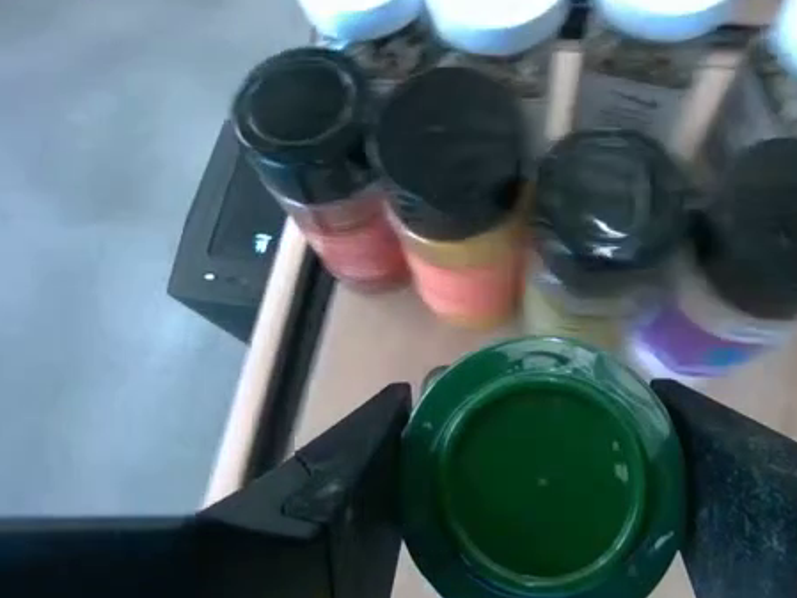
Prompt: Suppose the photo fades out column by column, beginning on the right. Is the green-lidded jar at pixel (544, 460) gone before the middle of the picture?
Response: yes

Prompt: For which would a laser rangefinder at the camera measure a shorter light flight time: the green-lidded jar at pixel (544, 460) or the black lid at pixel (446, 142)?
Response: the green-lidded jar

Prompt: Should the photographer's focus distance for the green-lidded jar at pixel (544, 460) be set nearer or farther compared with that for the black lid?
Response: nearer

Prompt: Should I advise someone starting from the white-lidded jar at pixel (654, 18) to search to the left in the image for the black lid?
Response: yes

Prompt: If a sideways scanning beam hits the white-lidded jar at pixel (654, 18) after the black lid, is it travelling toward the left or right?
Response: right

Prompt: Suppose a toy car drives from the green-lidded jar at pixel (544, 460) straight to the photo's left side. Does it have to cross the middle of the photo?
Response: yes

